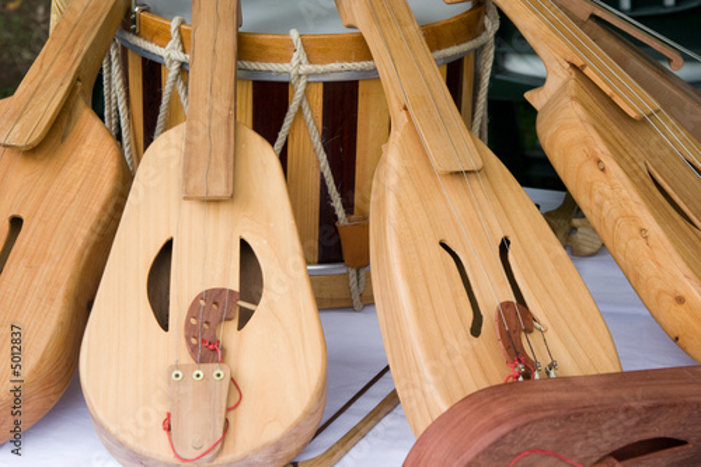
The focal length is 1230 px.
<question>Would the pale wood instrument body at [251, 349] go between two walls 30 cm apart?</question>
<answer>yes</answer>
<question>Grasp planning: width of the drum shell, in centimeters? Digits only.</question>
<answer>32.8</answer>
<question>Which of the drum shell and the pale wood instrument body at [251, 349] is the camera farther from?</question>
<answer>drum shell</answer>
